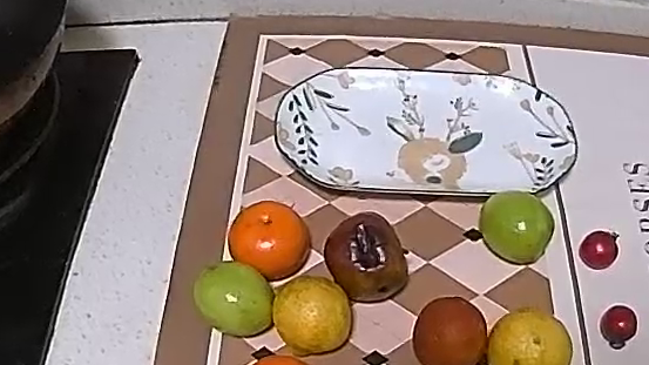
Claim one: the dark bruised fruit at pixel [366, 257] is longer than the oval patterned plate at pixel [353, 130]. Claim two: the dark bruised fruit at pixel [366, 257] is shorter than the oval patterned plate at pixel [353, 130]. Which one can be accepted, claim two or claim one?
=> claim two
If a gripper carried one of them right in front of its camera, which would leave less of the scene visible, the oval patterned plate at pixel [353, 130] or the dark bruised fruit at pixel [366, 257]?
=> the oval patterned plate
